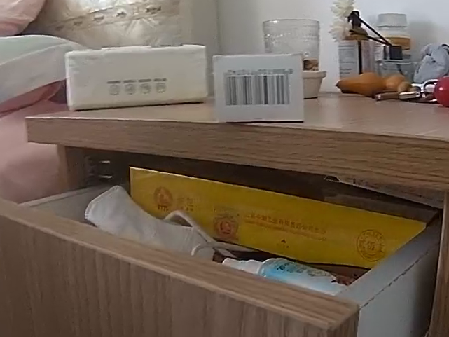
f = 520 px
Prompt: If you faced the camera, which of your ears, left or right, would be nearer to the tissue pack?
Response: right

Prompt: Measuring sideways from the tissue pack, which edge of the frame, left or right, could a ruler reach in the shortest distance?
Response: left

